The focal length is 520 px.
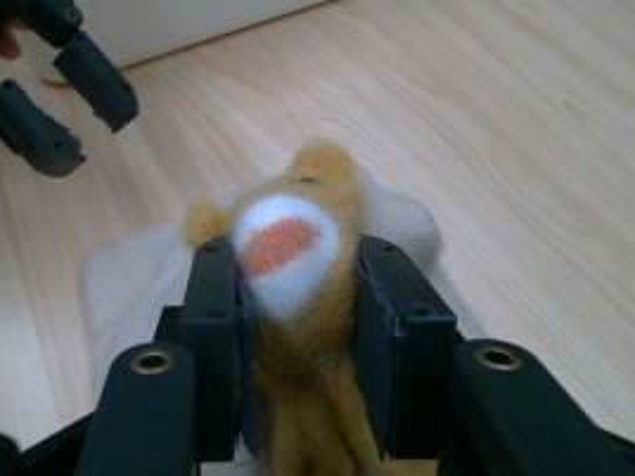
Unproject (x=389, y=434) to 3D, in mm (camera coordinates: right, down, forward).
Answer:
(10, 29, 78)

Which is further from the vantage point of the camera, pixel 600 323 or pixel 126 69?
pixel 126 69

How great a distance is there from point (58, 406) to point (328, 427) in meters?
0.174

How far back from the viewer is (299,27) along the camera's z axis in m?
0.374

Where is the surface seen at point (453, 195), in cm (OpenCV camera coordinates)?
(7.4, -2.3, 29.5)

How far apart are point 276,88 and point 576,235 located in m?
0.195

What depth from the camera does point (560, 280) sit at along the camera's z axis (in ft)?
0.881

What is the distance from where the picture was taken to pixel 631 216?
0.294 meters

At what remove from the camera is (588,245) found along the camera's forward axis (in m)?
0.282

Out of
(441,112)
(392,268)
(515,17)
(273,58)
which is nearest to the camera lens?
(392,268)

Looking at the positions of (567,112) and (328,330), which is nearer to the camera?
(328,330)

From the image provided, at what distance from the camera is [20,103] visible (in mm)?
176

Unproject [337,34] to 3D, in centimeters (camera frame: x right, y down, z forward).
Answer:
(1.3, -14.5, 37.2)

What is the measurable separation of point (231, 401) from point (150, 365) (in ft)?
0.043

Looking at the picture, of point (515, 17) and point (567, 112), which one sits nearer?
point (567, 112)

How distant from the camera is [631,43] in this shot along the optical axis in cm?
37.8

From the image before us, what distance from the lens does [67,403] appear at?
21.6 centimetres

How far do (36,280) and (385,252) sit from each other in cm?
22.0

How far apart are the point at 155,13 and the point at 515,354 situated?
0.325 meters

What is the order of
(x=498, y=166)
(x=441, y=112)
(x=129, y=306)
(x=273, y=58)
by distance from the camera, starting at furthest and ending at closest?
(x=273, y=58) → (x=441, y=112) → (x=498, y=166) → (x=129, y=306)

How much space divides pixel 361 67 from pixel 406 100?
1.63 inches

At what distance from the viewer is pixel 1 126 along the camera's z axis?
0.581 feet

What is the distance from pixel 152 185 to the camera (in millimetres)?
286
